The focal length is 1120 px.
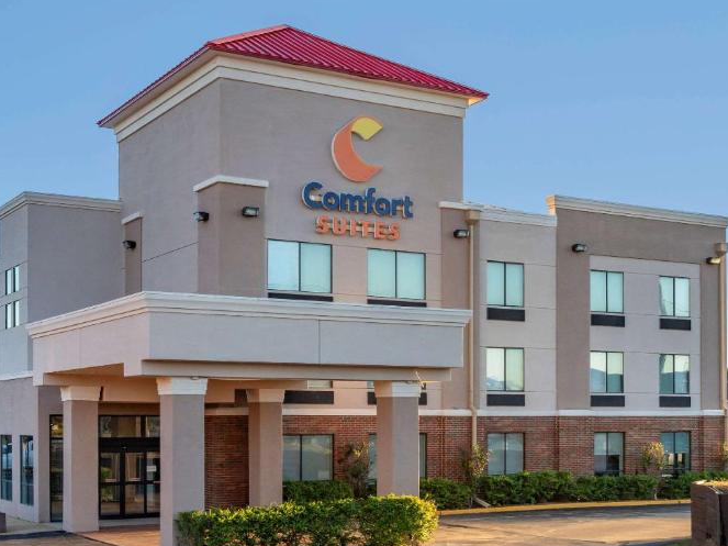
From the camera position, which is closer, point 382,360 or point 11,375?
point 382,360

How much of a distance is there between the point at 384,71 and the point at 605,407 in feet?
48.4

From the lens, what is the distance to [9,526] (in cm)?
3080

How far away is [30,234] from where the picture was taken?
3328cm

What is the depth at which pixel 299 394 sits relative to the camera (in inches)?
1292

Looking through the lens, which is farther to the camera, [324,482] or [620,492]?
[620,492]

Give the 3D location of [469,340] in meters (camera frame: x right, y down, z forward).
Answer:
(3.45, 2.19, 36.62)

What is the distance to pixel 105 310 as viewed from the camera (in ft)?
81.7

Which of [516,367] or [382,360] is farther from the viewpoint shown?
[516,367]

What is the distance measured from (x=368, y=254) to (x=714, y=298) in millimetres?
16358

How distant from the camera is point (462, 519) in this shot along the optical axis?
110 ft

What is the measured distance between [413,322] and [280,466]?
255 inches

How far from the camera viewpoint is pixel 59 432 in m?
32.0

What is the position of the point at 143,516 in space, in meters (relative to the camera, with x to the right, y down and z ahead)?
(-6.30, 6.95, 31.92)

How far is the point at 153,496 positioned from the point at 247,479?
2.98 metres

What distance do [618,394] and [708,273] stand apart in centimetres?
646

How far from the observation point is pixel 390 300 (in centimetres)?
3383

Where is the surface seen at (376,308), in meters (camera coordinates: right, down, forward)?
(0.29, 0.84, 26.77)

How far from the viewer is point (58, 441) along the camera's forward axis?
32.0 metres

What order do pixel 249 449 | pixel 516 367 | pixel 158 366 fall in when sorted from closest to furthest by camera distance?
1. pixel 158 366
2. pixel 249 449
3. pixel 516 367

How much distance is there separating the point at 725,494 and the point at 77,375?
52.1ft

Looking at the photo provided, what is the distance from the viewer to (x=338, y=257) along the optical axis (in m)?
32.7

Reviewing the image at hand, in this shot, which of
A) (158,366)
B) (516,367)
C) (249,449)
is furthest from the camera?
(516,367)
